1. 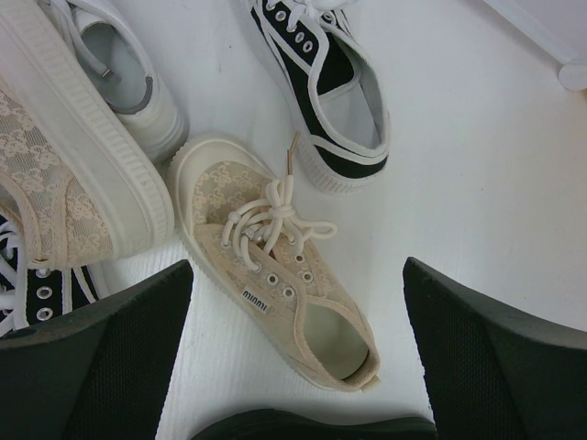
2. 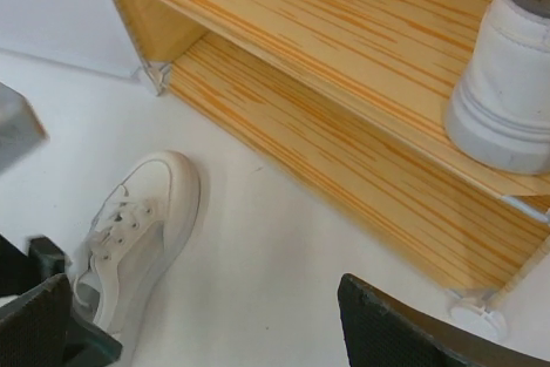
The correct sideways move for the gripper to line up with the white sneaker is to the right.
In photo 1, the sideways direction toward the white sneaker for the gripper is left.
